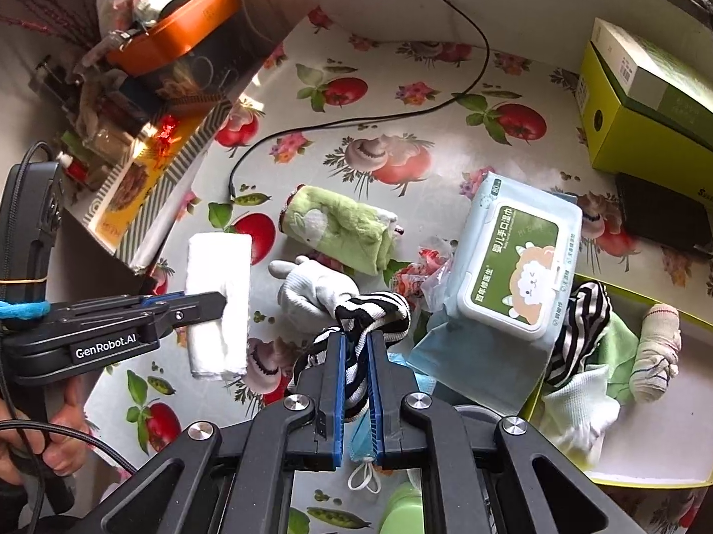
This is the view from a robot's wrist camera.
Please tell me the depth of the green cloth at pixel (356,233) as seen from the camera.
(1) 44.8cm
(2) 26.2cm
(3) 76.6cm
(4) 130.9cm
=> (2) 26.2cm
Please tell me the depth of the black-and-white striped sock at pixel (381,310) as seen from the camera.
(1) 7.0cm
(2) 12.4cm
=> (2) 12.4cm
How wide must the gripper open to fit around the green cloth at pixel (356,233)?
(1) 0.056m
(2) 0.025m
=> (1) 0.056m
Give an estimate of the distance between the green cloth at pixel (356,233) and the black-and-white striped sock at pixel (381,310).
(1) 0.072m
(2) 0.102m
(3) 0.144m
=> (3) 0.144m
